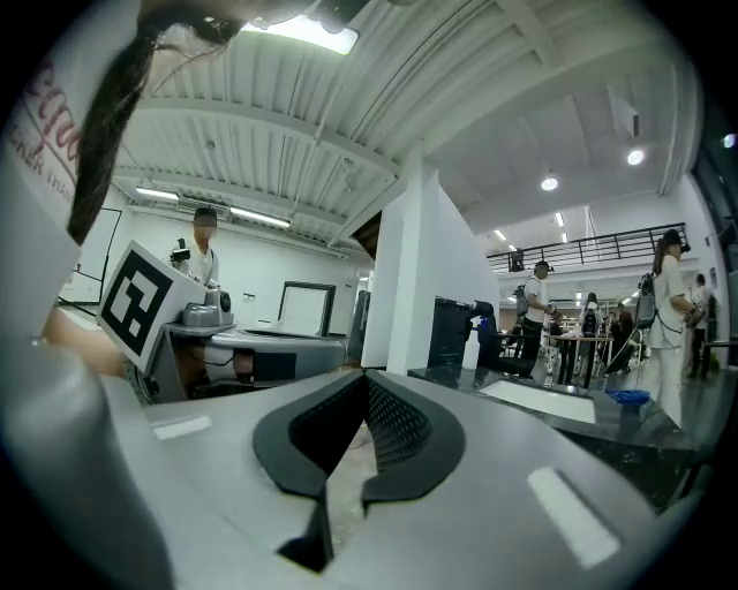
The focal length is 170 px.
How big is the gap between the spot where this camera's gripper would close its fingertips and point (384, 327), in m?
2.086

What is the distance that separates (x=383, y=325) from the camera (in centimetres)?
213.6

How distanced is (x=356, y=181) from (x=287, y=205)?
1378mm

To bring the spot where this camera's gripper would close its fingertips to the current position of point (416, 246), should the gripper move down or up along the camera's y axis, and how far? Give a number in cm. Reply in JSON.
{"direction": "up", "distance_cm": 39.9}

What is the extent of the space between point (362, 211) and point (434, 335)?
202.2 centimetres

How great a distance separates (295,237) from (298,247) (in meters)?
0.243

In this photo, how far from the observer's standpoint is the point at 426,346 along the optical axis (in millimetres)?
1228

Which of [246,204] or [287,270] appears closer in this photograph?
[246,204]

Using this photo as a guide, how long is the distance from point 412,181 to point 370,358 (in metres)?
2.016

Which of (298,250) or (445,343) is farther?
(298,250)

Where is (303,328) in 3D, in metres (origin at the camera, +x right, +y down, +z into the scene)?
(-0.388, 0.219, 0.987)

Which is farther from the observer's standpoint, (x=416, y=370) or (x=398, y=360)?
(x=398, y=360)

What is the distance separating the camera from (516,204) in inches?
178.83

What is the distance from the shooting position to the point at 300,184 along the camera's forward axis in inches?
87.39

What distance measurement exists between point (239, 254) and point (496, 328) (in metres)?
5.108

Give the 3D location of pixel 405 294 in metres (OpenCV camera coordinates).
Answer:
(0.270, 0.017, 1.279)

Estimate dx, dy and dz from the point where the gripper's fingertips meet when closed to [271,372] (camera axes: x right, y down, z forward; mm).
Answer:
(-64, 6, 4)

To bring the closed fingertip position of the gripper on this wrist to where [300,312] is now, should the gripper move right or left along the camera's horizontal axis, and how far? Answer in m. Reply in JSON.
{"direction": "left", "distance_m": 0.412}

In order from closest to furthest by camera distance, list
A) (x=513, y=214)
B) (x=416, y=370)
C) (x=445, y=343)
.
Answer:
(x=416, y=370) → (x=445, y=343) → (x=513, y=214)

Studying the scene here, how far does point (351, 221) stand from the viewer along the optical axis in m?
2.867

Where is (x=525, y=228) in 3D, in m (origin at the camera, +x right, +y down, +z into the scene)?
(5.501, -2.239, 4.717)

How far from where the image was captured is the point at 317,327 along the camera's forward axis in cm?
95.9

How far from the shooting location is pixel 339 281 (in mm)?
4551

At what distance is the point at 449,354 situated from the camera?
1542 millimetres

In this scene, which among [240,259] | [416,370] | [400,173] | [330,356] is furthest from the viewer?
[240,259]

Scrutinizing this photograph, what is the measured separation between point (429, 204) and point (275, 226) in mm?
3898

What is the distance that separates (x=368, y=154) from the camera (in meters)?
1.591
